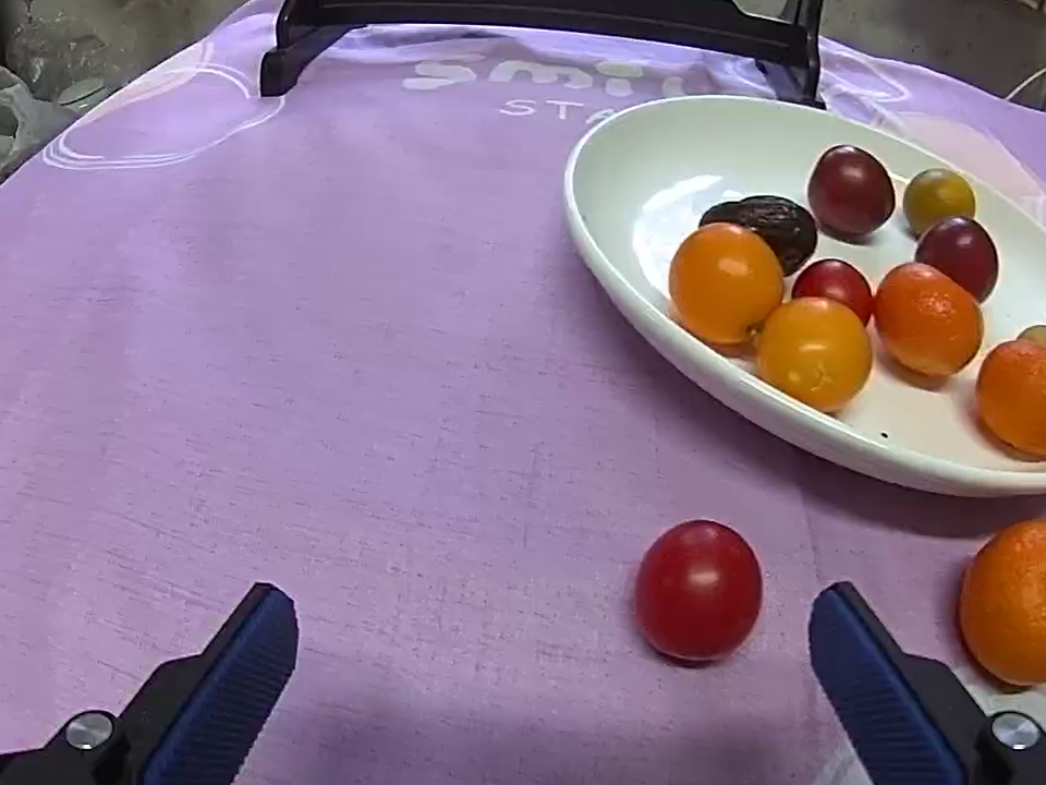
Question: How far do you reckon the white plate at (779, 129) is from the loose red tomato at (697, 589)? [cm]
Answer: I get 27.2 cm.

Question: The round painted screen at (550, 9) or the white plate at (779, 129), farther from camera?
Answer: The round painted screen is deeper.

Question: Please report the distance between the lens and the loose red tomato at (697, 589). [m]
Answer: Roughly 0.141 m from the viewpoint.

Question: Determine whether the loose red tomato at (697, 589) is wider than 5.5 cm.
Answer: nope

